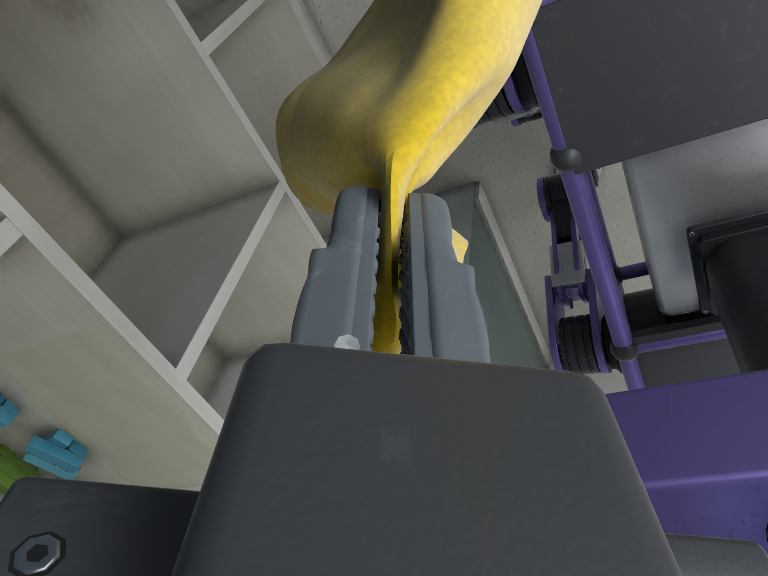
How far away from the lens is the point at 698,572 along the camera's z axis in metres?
0.06

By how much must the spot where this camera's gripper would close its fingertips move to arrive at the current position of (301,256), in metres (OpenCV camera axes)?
(-0.134, -0.031, 0.787)

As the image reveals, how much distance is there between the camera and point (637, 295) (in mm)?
829

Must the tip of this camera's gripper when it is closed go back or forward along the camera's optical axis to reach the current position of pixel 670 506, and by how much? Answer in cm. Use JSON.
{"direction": "forward", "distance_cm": 21.4}

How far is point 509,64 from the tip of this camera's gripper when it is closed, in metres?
0.07

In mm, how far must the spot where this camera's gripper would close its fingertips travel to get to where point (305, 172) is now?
60

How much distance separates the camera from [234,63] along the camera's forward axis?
112.6 cm

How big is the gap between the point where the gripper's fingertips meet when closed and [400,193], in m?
0.02

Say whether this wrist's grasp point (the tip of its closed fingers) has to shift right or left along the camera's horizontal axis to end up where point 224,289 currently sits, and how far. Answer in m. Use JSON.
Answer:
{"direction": "left", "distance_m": 0.188}

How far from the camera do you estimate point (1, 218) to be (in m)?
0.47

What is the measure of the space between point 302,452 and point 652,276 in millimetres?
741

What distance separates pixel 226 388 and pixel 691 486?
33.86 inches

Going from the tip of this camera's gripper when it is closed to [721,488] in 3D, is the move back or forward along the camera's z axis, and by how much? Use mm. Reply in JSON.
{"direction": "forward", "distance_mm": 194}

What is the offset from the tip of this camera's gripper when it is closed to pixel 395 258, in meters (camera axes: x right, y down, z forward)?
(0.001, 0.013, -0.019)

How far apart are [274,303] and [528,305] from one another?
700mm

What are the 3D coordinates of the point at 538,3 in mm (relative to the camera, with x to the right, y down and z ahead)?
(55, -100, 210)

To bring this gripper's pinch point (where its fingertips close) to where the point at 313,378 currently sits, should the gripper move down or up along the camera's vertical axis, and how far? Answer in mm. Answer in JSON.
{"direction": "down", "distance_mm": 27}

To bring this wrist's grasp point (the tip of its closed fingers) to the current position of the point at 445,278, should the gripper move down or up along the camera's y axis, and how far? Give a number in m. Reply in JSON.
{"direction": "down", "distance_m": 0.018}

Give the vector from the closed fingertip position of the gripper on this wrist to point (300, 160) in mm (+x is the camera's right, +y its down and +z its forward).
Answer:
(-32, -26, 46)

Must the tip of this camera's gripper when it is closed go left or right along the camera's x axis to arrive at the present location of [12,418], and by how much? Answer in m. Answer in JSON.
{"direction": "left", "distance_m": 0.405}
